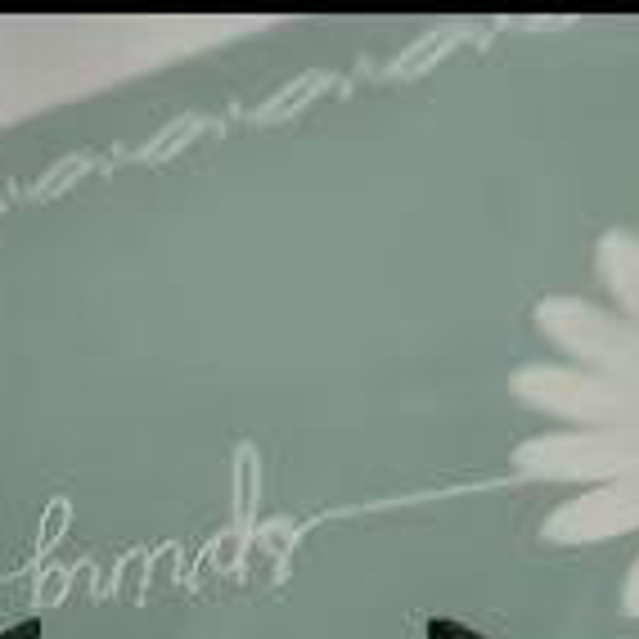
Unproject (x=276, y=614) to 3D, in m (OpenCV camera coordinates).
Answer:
(-0.013, 0.093, 0.318)

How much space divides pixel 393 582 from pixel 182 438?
0.078 m

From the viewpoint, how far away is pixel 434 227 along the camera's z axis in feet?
0.931

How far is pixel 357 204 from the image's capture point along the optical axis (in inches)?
11.32

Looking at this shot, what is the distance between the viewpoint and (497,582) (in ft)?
0.981

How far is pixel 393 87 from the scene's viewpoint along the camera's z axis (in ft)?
0.913

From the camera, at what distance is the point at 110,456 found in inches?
12.57

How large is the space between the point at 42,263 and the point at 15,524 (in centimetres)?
9.0

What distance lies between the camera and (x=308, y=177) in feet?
0.948

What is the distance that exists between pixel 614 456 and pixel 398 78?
4.55 inches

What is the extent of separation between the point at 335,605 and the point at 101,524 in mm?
80

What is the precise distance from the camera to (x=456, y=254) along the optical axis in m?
0.284

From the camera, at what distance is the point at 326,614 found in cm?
31.4

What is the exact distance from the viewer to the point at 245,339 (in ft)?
0.988

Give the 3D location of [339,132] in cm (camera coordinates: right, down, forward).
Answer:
(0.5, -4.9, 28.4)

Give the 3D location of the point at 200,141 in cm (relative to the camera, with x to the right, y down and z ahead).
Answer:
(-3.3, -4.9, 29.3)

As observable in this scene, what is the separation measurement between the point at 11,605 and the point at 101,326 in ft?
0.359

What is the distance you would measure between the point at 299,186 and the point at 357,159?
18 mm
